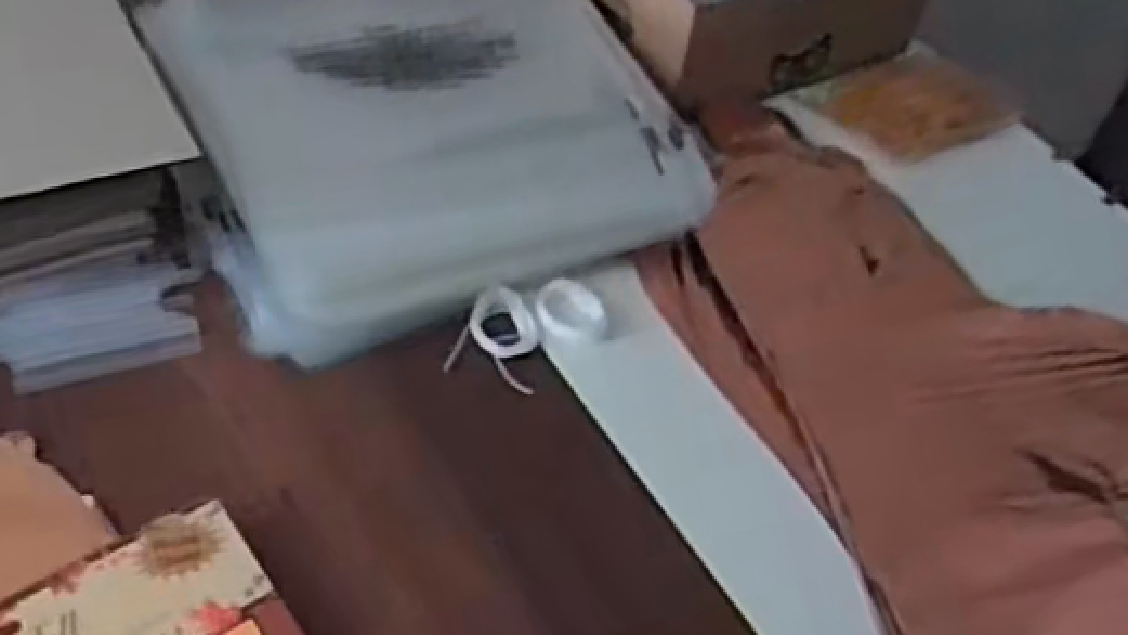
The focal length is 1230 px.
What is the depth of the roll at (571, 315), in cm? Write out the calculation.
Endpoints: (533, 312), (608, 312)
True size: about 3.4 cm
Apparent size = 608 - 533 = 75 px
Distance from the camera = focal length * true size / apparent size = 1230 * 3.4 / 75 = 55.8 cm
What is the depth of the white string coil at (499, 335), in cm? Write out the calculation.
Endpoints: (526, 296), (501, 380)
True size: about 3.9 cm
Apparent size = sqrt((526 - 501)^2 + (380 - 296)^2) = 88 px
Distance from the camera = focal length * true size / apparent size = 1230 * 3.9 / 88 = 54.5 cm
